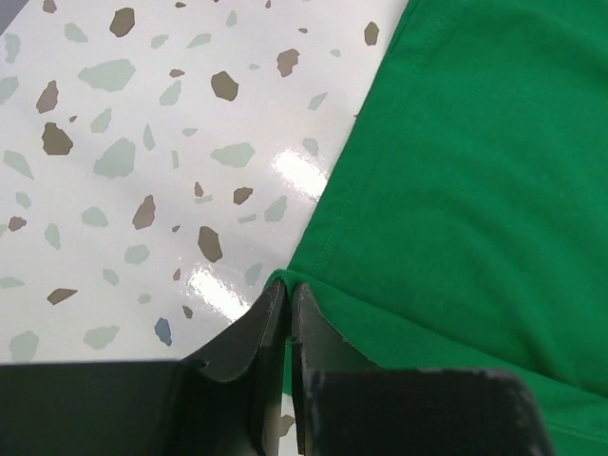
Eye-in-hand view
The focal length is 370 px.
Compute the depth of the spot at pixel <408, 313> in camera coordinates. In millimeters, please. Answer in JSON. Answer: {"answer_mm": 198}
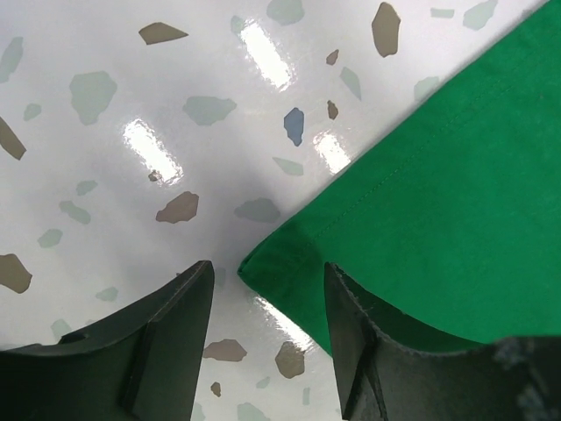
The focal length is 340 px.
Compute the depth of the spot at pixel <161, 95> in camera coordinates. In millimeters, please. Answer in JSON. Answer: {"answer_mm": 142}
